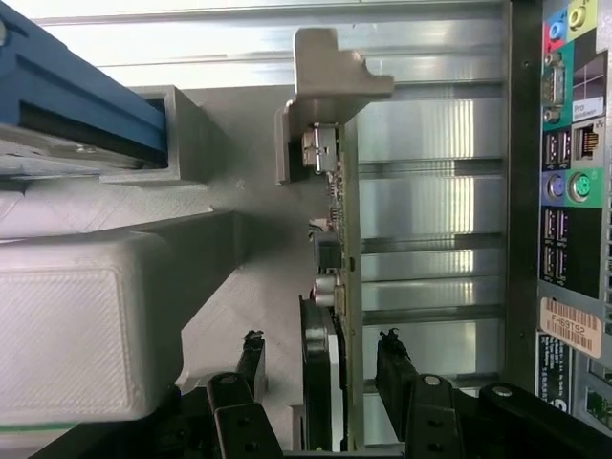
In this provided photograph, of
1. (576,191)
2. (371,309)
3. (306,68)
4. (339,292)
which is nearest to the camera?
(306,68)

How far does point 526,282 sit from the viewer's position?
188mm

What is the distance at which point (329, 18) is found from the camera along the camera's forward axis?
19.1cm

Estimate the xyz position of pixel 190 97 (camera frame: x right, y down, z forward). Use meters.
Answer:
(-0.058, -0.069, 0.188)

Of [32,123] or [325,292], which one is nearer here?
[32,123]

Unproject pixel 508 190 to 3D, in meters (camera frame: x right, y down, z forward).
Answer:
(0.100, -0.021, 0.184)

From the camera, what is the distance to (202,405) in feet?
0.314

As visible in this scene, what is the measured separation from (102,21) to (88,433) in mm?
197

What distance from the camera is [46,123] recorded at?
8.6 cm

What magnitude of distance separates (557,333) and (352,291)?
0.121 metres

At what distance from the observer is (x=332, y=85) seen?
72 millimetres

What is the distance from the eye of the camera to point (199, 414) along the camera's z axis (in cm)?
9.2

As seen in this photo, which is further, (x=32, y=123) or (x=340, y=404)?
(x=340, y=404)

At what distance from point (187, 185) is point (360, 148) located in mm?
91

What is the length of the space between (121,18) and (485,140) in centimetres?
19.8

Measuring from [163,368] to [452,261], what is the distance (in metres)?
0.176

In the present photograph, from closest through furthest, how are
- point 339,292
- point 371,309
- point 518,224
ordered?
point 339,292 → point 518,224 → point 371,309

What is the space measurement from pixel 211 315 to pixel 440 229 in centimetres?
13.0

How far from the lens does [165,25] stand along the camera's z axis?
0.191m

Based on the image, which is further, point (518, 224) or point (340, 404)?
point (518, 224)

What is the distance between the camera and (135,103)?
12.7 centimetres

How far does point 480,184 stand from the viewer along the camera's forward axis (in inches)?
7.86

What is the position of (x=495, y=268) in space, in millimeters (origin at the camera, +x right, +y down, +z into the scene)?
(104, 19, 204)
